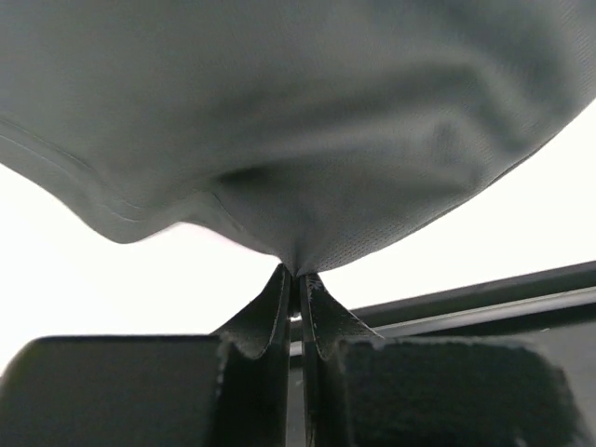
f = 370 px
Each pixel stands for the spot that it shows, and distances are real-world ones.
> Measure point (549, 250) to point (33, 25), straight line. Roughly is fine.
They're about 208 millimetres apart.
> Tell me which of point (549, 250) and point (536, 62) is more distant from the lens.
Farther: point (549, 250)
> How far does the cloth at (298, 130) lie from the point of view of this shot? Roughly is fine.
That's 133 millimetres.
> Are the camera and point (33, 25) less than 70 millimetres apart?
Nope
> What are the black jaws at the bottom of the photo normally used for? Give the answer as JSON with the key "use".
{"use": "gripping and holding objects"}
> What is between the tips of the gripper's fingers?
A pinched bit of the dark grey fabric is between the tips of the gripper's fingers.
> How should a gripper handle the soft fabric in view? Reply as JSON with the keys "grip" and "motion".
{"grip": "pinch a fold firmly so it doesn't slip out", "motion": "lift and move slowly so it doesn't snag or bunch up"}
